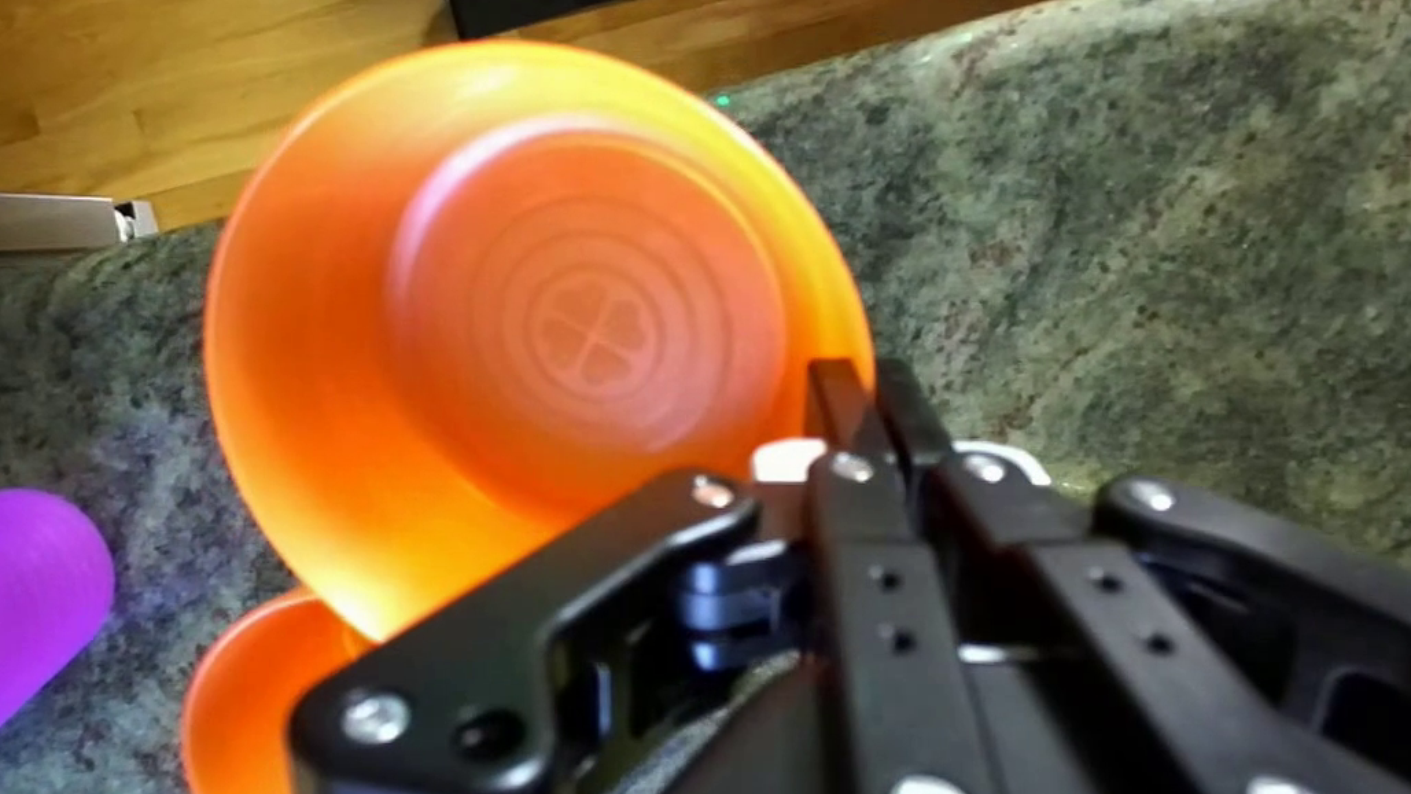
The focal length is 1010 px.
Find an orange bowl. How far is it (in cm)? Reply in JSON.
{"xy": [533, 296], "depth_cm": 20.7}
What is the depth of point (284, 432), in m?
0.194
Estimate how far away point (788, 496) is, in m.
0.132
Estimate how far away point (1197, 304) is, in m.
0.306
